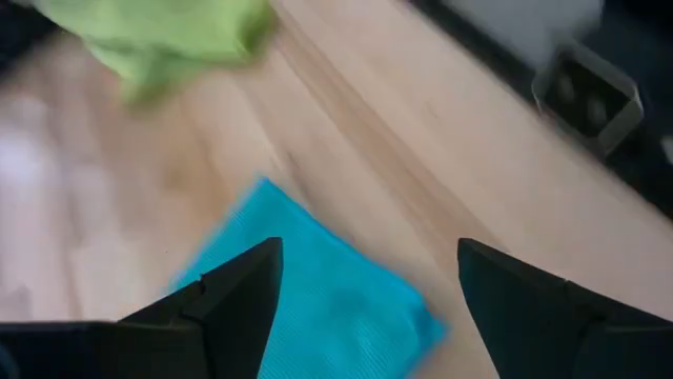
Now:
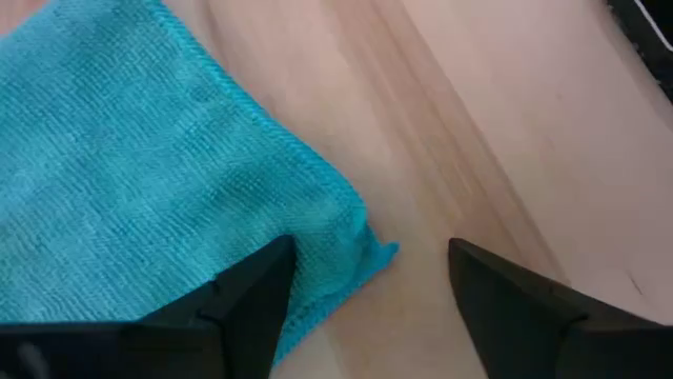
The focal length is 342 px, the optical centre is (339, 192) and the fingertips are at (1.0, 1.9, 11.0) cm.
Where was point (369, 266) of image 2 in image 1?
[432, 337]
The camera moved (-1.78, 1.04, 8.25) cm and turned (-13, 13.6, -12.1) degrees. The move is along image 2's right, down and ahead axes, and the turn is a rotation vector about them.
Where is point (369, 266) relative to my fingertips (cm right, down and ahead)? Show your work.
In image 1: (432, 337)
Lens distortion: small
Corrected for the turn = (432, 337) rotated by (13, -13.6, 12.1) degrees = (324, 256)
Parallax in x = 324 - 369 = -45 px
Pixels from centre = 324 - 339 = -15 px
Depth = (focal length * move right - pixels from centre * move ahead) / parallax = (342 * (-1.78) - (-15) * 8.25) / (-45) = (-608.76 - (-123.75)) / (-45) = -485.01 / (-45) = 10.8 cm
Right of the camera = (x - centre x) * depth / focal length = (369 - 339) * 10.8 / 342 = 0.9 cm
Down from the camera = (y - centre y) * depth / focal length = (266 - 192) * 10.8 / 342 = 2.3 cm
From the fingertips = (right, down, depth) - fingertips = (0.9, 2.3, 10.8) - (1.0, 1.9, 11.0) = (-0.1, 0.4, -0.2) cm
If I closed now, would that point be between the fingertips? yes
